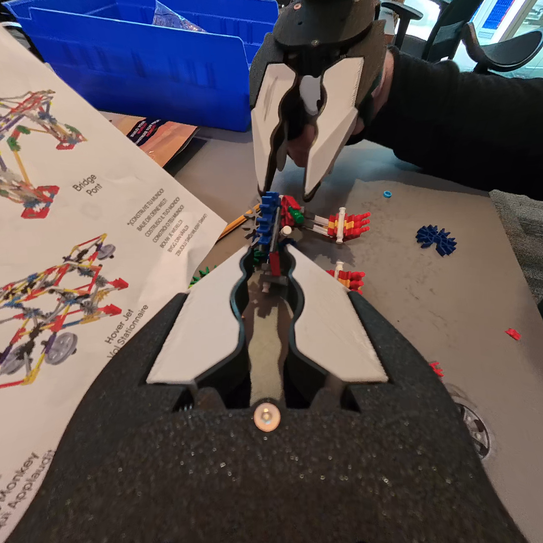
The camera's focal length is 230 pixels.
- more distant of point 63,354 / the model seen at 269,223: The model seen at 269,223.
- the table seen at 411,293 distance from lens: 20.6cm.
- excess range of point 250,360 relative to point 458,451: 11.8cm.
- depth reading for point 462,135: 24.4cm.
